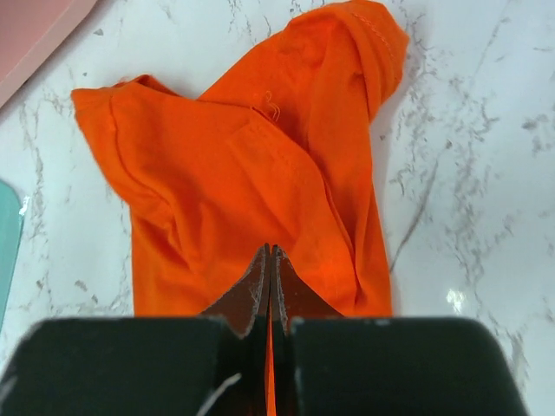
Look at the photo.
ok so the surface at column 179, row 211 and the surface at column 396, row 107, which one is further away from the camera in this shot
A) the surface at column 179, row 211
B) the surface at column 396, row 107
A
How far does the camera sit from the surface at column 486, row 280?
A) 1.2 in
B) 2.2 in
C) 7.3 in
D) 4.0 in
C
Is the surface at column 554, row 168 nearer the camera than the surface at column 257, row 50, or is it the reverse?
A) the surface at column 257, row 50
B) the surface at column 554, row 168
B
